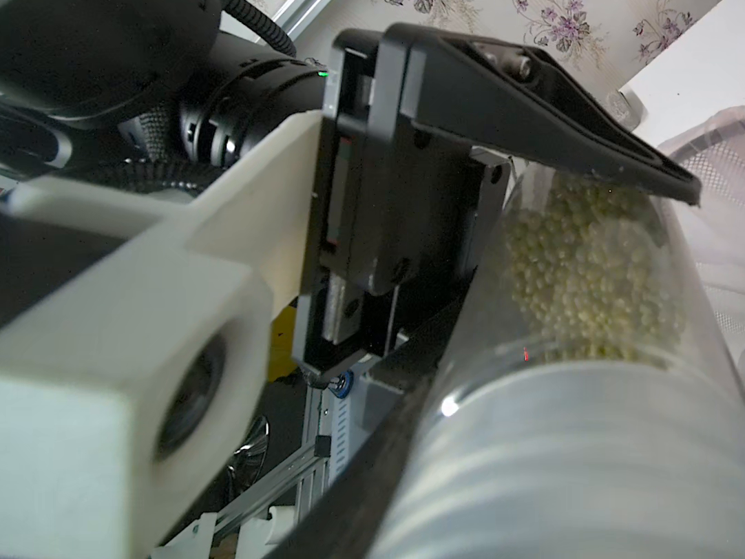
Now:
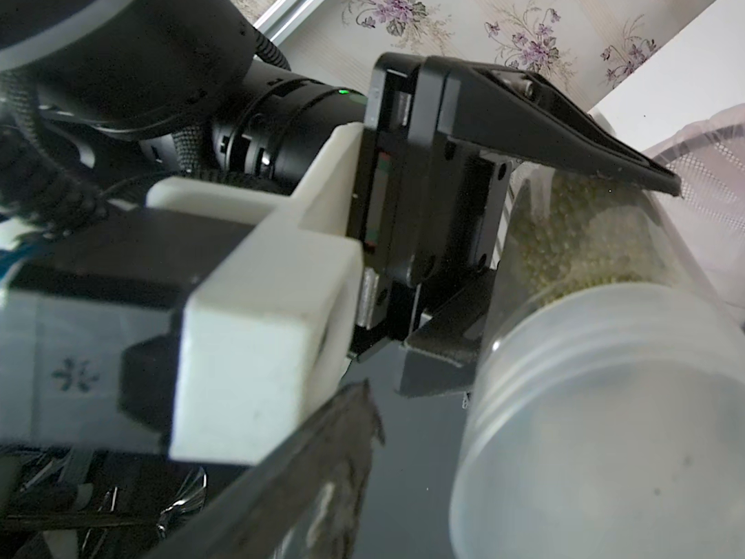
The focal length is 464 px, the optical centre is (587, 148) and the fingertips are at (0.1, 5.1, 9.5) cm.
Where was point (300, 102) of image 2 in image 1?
[272, 85]
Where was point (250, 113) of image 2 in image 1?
[218, 96]
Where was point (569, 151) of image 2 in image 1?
[560, 144]
